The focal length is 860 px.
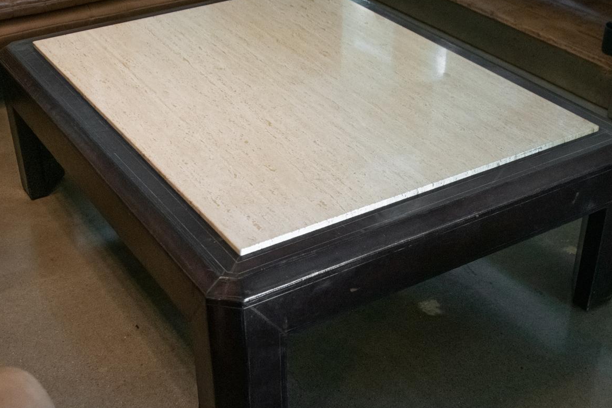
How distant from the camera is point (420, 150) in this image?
56.9 inches

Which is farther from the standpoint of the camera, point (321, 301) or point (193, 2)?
point (193, 2)

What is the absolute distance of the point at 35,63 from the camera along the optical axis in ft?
5.91

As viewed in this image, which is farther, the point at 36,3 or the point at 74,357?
the point at 36,3

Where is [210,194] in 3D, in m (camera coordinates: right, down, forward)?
(-0.15, -0.01, 1.33)

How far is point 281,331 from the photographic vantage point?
1.21 meters

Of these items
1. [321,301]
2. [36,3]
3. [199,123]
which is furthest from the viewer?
[36,3]

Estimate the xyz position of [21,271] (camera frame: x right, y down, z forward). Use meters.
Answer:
(-0.59, 0.14, 1.78)

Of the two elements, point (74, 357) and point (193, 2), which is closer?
point (74, 357)

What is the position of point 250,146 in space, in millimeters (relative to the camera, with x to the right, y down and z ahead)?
(-95, -98, 1466)

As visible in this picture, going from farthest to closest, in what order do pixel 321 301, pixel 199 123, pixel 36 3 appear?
1. pixel 36 3
2. pixel 199 123
3. pixel 321 301

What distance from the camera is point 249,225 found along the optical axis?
49.7 inches

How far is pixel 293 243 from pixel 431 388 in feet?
1.40

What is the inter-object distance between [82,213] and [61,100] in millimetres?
396

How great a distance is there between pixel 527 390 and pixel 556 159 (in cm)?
40

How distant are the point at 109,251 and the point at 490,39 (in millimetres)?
1483

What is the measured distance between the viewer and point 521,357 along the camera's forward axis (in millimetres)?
1539

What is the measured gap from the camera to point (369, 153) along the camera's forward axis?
1441 millimetres

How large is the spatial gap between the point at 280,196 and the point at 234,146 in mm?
183

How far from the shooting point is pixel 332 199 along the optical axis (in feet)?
4.34

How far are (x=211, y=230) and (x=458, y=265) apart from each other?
40cm

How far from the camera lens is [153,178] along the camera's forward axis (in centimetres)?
139

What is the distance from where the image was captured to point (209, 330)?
3.93ft
